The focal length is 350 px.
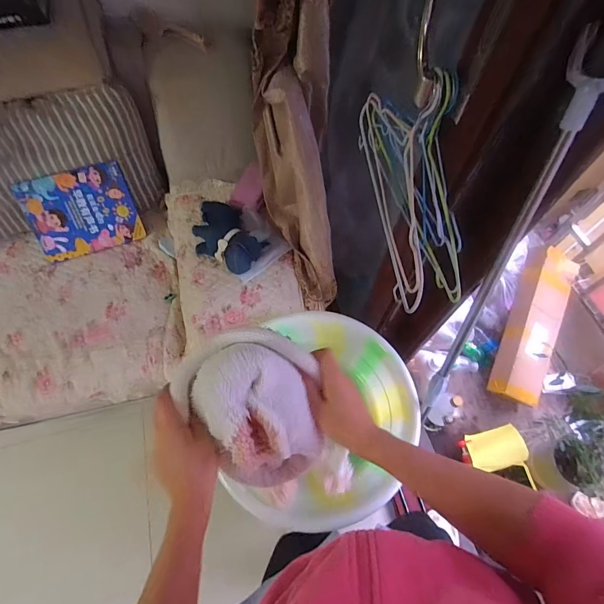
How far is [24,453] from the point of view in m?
1.116

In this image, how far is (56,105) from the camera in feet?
3.177

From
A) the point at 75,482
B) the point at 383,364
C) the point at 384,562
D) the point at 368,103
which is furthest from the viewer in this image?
the point at 75,482

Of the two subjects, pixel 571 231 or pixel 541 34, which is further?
pixel 571 231

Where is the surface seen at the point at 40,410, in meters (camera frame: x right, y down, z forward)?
(-0.706, 0.294, 0.943)

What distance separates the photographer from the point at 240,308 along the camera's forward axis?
93.8 cm

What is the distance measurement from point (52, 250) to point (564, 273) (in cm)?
185.6

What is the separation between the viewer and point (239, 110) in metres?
1.130

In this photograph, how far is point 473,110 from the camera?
43.4 centimetres

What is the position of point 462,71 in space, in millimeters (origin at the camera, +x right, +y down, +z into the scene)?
(195, -280, 425)

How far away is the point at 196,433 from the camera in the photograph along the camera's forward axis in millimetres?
399

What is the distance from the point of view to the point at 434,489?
0.365 m

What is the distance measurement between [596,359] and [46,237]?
6.859ft

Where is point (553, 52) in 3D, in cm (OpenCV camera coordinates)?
(26.4, -26.2, 36.7)

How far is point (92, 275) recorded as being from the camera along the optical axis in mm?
1066

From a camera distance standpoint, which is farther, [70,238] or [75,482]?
[75,482]

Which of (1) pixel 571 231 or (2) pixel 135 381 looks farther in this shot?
(1) pixel 571 231

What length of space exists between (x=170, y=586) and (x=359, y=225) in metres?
1.100

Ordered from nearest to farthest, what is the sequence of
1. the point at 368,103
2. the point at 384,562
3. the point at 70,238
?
1. the point at 384,562
2. the point at 368,103
3. the point at 70,238

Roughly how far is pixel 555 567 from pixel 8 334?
1.232 meters

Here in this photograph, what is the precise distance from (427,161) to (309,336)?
535 millimetres

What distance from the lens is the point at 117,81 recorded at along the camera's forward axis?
42.25 inches

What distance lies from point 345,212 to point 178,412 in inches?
39.12
